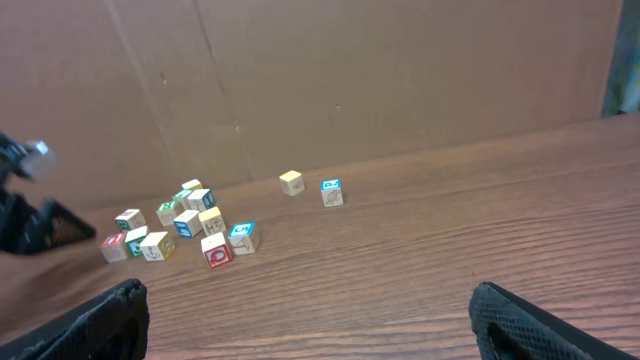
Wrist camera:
Suppose the gripper slides to the right. Is it moving away from the red-marked cube at (216, 253)? True or false? True.
Which horizontal direction in the frame should the gripper slide to line up with the white block at (187, 221)? Left.
